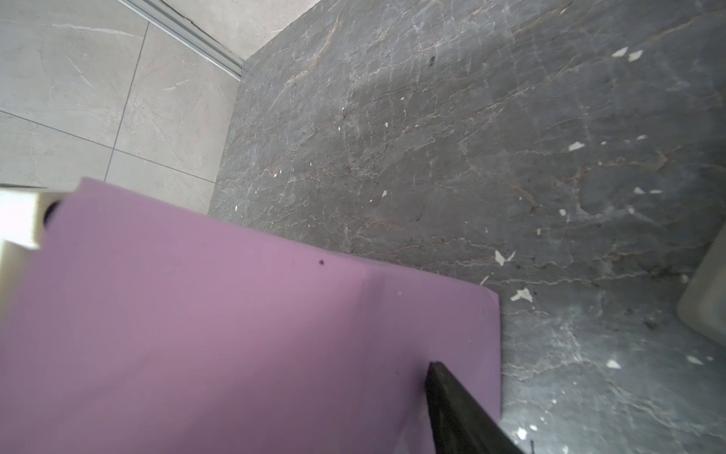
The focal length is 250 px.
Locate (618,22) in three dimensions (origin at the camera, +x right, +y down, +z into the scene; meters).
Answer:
(0.160, -0.113, 0.150)

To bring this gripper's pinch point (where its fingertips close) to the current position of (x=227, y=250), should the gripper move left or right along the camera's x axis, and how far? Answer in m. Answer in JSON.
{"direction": "left", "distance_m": 0.027}

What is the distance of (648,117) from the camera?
0.443ft

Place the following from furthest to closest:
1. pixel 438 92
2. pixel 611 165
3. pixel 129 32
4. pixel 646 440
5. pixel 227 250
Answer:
1. pixel 129 32
2. pixel 438 92
3. pixel 611 165
4. pixel 646 440
5. pixel 227 250

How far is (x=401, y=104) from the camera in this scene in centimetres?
25.2

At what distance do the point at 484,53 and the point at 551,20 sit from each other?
4.1cm

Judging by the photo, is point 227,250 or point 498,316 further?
point 498,316

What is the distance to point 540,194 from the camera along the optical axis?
0.160m

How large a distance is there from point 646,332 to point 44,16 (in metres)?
0.834

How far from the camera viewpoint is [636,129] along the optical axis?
0.137 m

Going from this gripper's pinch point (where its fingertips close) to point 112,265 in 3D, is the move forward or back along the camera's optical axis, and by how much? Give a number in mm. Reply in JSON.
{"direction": "back", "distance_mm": 47}

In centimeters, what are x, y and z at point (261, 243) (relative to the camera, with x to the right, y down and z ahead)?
(-2.2, 0.4, 6.4)

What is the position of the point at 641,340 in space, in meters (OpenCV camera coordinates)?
(0.142, 0.051, 0.122)

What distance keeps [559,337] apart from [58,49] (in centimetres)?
79.0

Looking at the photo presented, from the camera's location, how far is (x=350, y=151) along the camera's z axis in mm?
288

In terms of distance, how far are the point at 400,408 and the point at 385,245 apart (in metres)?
0.150

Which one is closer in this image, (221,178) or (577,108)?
(577,108)

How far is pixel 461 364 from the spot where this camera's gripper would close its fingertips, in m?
0.063

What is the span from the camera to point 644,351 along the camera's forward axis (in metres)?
0.121

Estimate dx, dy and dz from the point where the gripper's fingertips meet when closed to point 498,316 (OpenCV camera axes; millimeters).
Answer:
(97, 3, 66)

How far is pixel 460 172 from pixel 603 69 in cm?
9.3

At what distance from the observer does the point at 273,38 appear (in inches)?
19.76

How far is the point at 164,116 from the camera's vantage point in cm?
57.0

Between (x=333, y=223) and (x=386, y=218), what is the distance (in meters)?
0.071

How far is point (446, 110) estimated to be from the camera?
0.216m

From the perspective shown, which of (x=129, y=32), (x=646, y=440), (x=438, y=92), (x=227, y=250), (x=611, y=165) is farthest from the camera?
(x=129, y=32)
